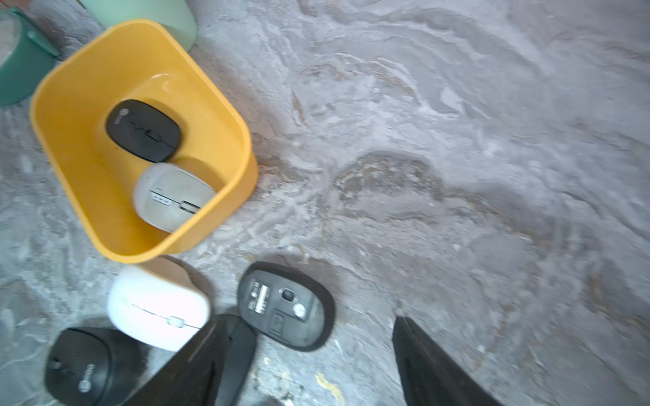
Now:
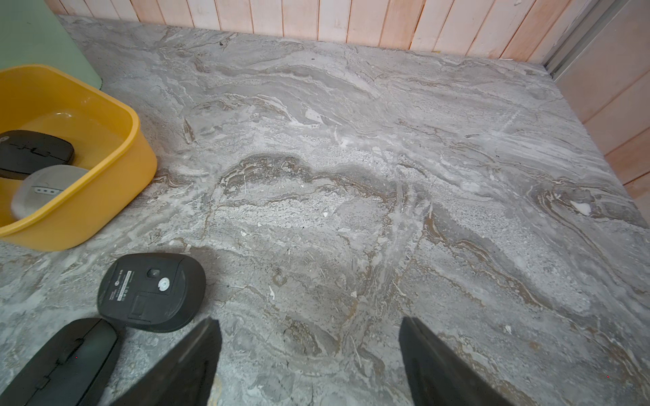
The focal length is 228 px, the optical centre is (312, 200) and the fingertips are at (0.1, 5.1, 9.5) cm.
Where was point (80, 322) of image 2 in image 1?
[224, 318]
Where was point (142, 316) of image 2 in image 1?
[281, 334]
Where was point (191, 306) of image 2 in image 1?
[324, 335]
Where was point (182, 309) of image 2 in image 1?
[318, 339]
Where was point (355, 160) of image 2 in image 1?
[502, 177]
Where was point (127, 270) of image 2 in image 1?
[261, 283]
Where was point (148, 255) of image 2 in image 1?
[278, 271]
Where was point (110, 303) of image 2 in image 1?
[249, 312]
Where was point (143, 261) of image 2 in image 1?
[276, 278]
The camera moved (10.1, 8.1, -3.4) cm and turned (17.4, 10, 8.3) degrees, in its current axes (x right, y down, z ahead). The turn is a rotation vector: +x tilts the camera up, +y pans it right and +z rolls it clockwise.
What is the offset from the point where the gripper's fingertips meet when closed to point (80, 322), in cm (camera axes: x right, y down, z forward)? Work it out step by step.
In image 1: (224, 318)
Lens distortion: small
Corrected for the turn = (224, 318) rotated by (-17.4, -10, -8.3) degrees = (173, 467)
Parallax in y = 467 - 322 = 145 px
Pixels from centre = 467 - 200 = 267 px
Depth = (focal length × move down - pixels from centre × move ahead) / parallax = (228 × 8.1 - 267 × (-3.4)) / 145 = (1846.8 - (-907.8)) / 145 = 2754.6 / 145 = 19.0 cm
Right of the camera ≈ -19.4 cm
Down from the camera ≈ 9.6 cm
Offset = (right, down, depth) - fingertips = (-19.4, 9.6, 19.0) - (0.1, 5.1, 9.5) = (-19.5, 4.5, 9.5) cm
Would closing now pinch that exact spot? no
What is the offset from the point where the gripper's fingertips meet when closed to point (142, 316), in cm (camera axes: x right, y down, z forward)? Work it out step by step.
In image 1: (281, 334)
Lens distortion: small
Corrected for the turn = (281, 334) rotated by (-17.4, -10, -8.3) degrees = (256, 469)
Parallax in y = 469 - 316 = 153 px
Pixels from centre = 469 - 200 = 269 px
Depth = (focal length × move down - pixels from centre × move ahead) / parallax = (228 × 8.1 - 269 × (-3.4)) / 153 = (1846.8 - (-914.6)) / 153 = 2761.4 / 153 = 18.0 cm
Right of the camera ≈ -13.4 cm
Down from the camera ≈ 8.6 cm
Offset = (right, down, depth) - fingertips = (-13.4, 8.6, 18.0) - (0.1, 5.1, 9.5) = (-13.5, 3.5, 8.5) cm
Would closing now pinch that exact spot? no
